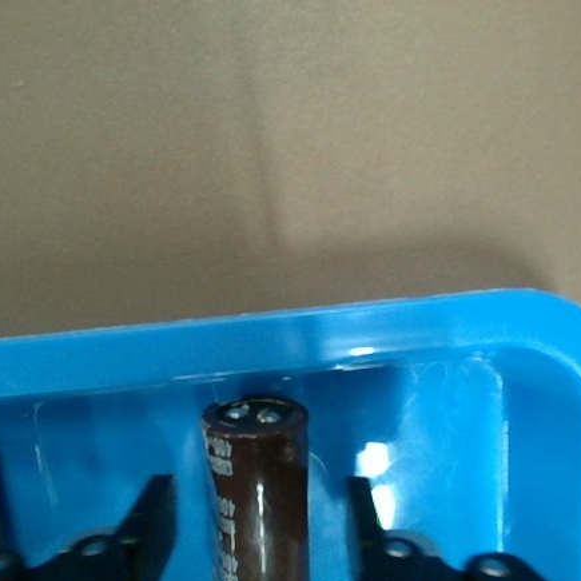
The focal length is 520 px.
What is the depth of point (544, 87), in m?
0.143
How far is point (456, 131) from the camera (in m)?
0.145
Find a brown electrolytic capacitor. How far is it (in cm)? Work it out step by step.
Position in the image: (257, 534)
Edges: (215, 518), (307, 517)
Apparent size = sqrt((307 - 215)^2 + (518 - 517)^2) = 92 px
Real size ≈ 2.4 cm
Distance from the camera = focal length * real size / apparent size = 520 * 2.4 / 92 = 13.6 cm
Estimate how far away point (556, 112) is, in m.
0.145
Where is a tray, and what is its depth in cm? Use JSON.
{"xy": [394, 321], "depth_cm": 11.8}
